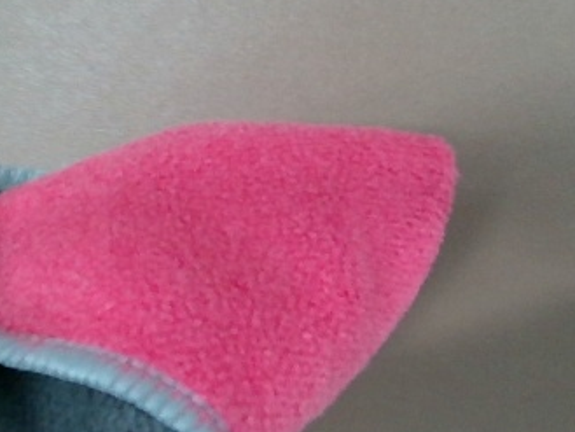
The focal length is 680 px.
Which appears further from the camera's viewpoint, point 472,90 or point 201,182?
point 472,90

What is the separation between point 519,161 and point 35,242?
0.139m

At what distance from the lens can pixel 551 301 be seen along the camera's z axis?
0.686ft

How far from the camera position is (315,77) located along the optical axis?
200mm

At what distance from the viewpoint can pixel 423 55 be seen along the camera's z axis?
0.198 metres

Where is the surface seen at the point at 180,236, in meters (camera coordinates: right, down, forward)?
(-0.022, 0.004, 0.140)

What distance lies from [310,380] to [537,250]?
4.05 inches

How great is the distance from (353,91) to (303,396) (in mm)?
99

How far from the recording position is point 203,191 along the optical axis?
0.151 meters

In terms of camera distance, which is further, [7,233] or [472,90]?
[472,90]

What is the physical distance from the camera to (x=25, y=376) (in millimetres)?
126

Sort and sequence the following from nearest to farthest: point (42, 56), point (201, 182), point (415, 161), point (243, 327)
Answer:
point (243, 327)
point (201, 182)
point (415, 161)
point (42, 56)

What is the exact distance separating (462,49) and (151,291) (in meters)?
0.120

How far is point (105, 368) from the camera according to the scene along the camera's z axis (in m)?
0.119

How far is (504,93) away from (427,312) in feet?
0.225

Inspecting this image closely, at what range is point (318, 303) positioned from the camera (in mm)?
141

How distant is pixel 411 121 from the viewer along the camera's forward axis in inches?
7.93

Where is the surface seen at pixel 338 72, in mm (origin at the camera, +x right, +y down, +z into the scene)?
(14, -42, 199)

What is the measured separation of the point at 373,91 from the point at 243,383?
10.5 cm

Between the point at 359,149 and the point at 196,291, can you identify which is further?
the point at 359,149

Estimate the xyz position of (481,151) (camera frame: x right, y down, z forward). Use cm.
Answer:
(5.7, -1.9, 20.2)

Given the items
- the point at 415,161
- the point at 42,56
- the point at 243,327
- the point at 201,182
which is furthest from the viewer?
the point at 42,56

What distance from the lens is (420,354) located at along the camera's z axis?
212mm
